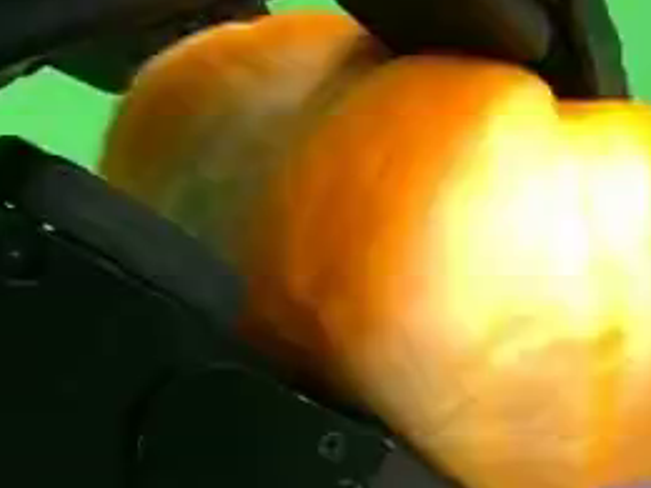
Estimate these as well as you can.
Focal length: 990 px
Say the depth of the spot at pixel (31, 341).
Seen from the camera, the spot at pixel (31, 341) lies at a depth of 0.085 m.
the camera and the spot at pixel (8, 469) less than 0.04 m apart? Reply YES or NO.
NO
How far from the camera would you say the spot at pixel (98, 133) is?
The range from the camera to the spot at pixel (98, 133) is 0.300 m.
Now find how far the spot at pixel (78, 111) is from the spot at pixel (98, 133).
Straight-line distance, the spot at pixel (98, 133) to the spot at pixel (78, 111): 0.017 m.
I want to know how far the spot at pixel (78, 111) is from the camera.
The spot at pixel (78, 111) is at a depth of 0.312 m.
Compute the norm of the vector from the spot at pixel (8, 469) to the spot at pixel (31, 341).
The spot at pixel (8, 469) and the spot at pixel (31, 341) are 0.011 m apart.
